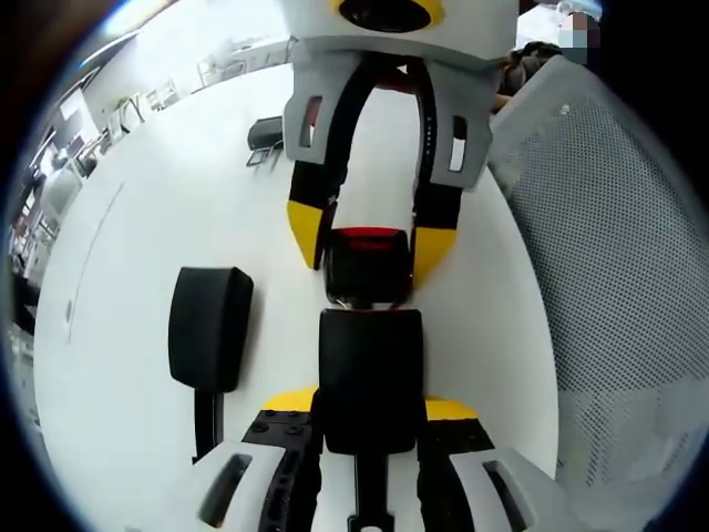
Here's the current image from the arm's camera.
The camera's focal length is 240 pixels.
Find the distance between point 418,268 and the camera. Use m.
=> That's 0.132 metres.
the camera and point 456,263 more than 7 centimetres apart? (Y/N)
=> Y
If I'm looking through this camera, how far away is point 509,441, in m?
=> It's about 0.111 metres away.
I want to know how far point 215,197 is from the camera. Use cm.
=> About 18.2 centimetres.
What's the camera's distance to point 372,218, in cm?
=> 17.4 centimetres from the camera.
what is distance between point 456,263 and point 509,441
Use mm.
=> About 137 millimetres, straight-line.
